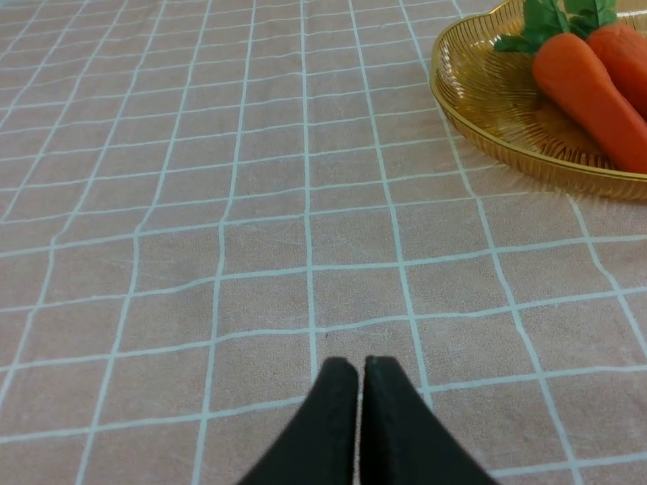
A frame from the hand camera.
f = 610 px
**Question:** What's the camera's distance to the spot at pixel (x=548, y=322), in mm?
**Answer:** About 269 millimeters.

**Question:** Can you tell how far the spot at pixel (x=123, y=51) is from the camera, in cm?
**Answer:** About 54.0 centimeters.

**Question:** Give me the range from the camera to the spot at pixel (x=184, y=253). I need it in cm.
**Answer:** About 32.8 centimeters.

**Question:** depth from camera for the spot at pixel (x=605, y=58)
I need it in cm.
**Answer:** About 37.6 centimeters.

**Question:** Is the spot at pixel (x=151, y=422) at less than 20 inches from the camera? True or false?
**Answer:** True.

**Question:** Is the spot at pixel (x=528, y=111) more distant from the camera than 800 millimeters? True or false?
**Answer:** False.

